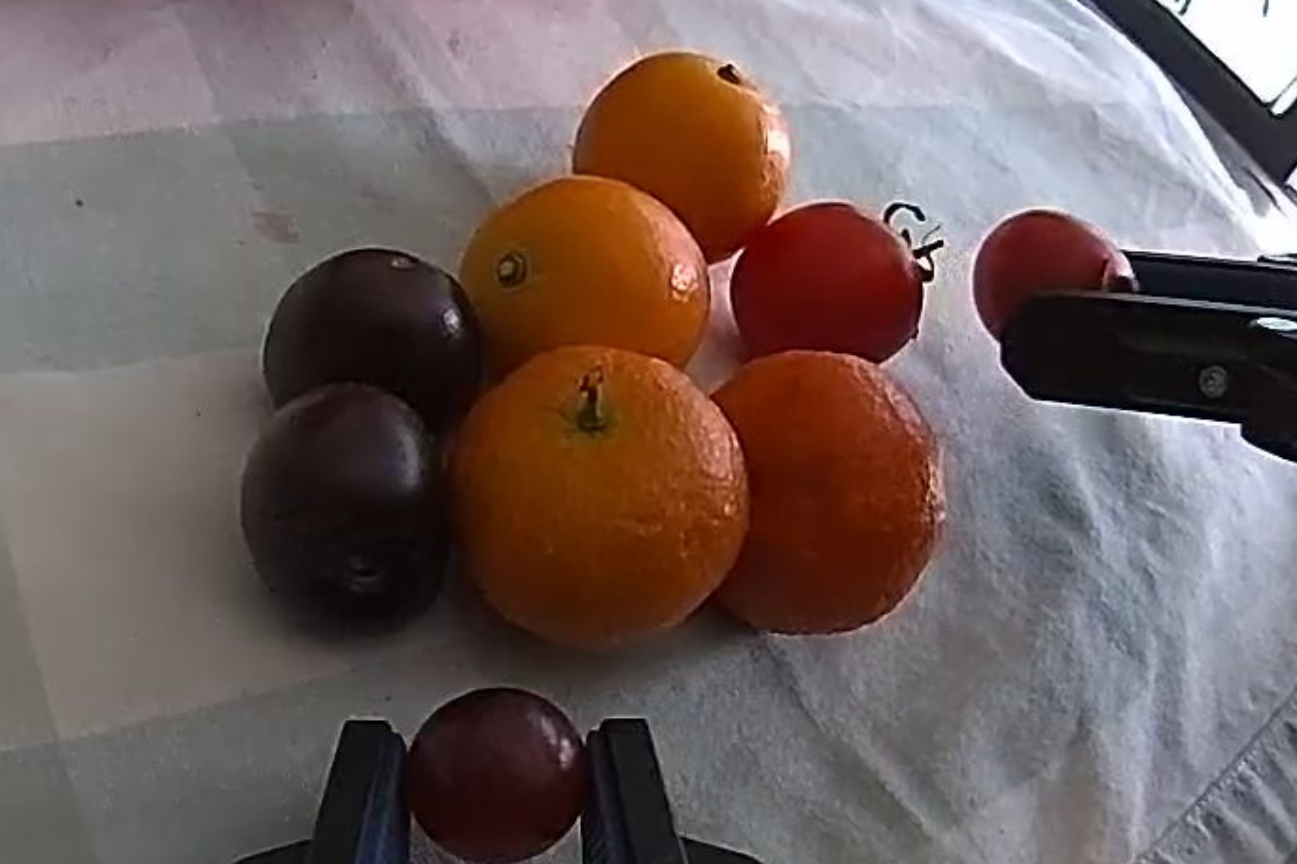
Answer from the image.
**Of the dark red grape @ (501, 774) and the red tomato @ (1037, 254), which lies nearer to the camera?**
dark red grape

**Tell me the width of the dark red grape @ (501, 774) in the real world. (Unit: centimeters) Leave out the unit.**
1.8

